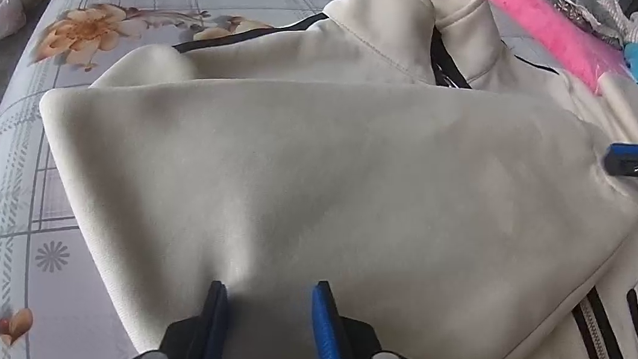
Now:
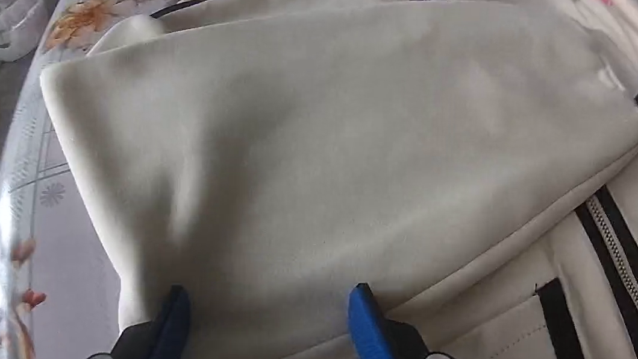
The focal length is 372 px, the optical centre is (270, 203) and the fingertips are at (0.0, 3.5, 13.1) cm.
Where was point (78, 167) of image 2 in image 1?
[91, 231]
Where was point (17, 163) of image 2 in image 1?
[1, 202]
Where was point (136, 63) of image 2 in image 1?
[166, 109]
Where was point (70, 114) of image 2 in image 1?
[83, 161]
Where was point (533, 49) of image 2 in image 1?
[541, 145]
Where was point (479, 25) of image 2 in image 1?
[499, 117]
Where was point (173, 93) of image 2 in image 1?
[206, 152]
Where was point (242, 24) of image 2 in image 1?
[282, 84]
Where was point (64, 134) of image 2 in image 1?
[74, 184]
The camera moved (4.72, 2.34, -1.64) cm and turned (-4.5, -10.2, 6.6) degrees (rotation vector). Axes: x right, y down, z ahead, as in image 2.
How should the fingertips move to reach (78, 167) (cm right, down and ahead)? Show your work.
Match in image 1: (91, 231)
Lens distortion: too large to triangulate
Depth ~ 14.6 cm
Right of the camera ~ -8.4 cm
Down from the camera ~ -1.6 cm
From the fingertips = (right, down, depth) - fingertips = (-8.4, -1.6, 14.6) - (0.0, 3.5, 13.1) = (-8.4, -5.1, 1.5) cm
Between the fingers? no
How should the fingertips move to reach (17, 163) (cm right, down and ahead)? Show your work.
Match in image 1: (1, 202)
Lens distortion: too large to triangulate
Depth ~ 17.9 cm
Right of the camera ~ -14.7 cm
Down from the camera ~ -2.3 cm
From the fingertips = (right, down, depth) - fingertips = (-14.7, -2.3, 17.9) - (0.0, 3.5, 13.1) = (-14.7, -5.8, 4.8) cm
Between the fingers? no
